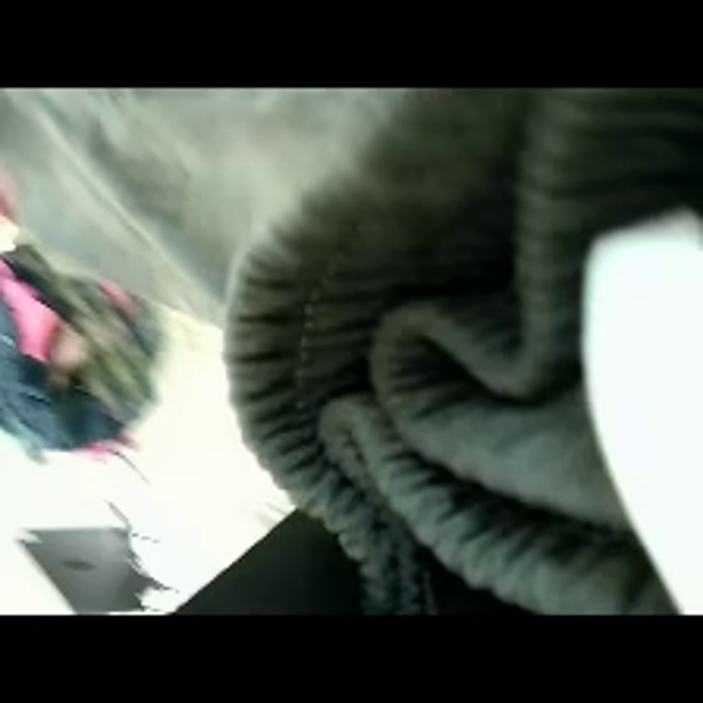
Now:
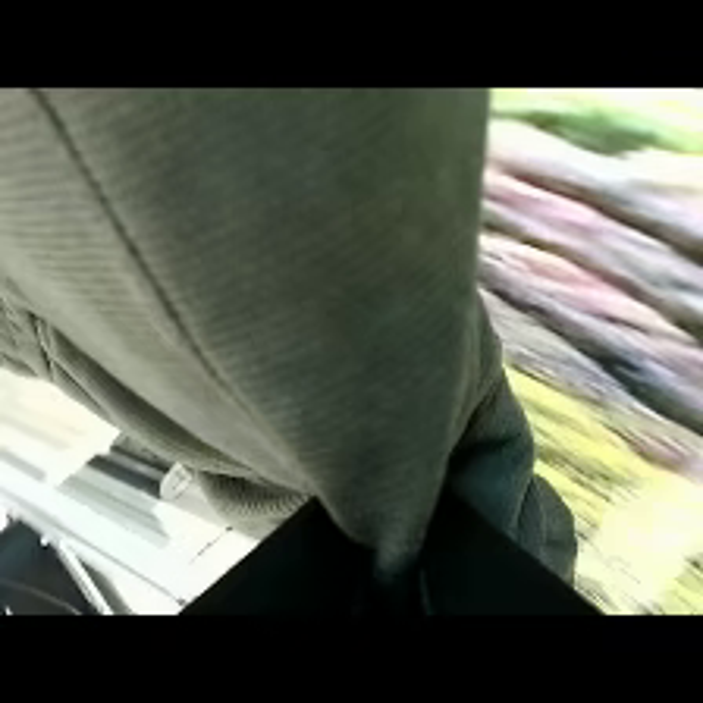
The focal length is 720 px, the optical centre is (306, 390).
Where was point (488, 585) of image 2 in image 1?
on the gripper
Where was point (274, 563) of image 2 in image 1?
on the gripper
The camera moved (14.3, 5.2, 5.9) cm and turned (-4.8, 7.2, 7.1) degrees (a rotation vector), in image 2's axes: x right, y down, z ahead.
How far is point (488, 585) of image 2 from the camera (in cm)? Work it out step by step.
Same point in image 1: it moves with the camera, so can't triangulate
Depth by eye ~ 10.6 cm
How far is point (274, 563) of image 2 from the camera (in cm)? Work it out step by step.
Same point in image 1: it moves with the camera, so can't triangulate
Depth by eye ~ 11.3 cm
